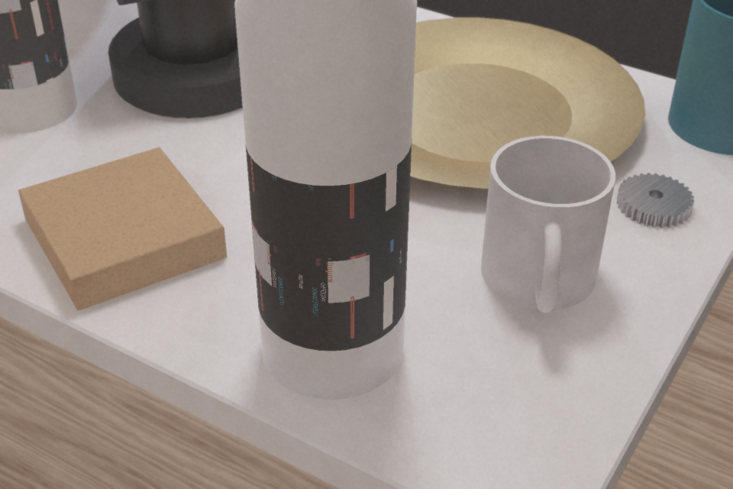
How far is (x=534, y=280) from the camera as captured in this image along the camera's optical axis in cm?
67.4

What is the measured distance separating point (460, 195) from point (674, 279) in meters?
0.166

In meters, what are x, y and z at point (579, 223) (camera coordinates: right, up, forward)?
(0.129, 0.013, 0.647)

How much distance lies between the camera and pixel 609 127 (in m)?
0.834

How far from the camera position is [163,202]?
731 mm

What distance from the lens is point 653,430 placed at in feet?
5.429

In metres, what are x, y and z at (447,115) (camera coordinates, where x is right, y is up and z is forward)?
(0.065, 0.104, 0.862)

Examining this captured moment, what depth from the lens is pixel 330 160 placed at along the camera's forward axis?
52.1 centimetres

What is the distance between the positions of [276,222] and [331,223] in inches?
1.24

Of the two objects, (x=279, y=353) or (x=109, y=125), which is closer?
(x=279, y=353)

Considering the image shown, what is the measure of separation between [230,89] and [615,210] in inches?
12.48

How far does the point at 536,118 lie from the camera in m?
0.861

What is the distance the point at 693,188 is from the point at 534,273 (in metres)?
0.194

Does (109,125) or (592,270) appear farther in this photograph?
(109,125)

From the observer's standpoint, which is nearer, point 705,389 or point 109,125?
point 109,125

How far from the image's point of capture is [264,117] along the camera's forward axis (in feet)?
1.701

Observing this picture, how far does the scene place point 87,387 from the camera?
5.635 ft
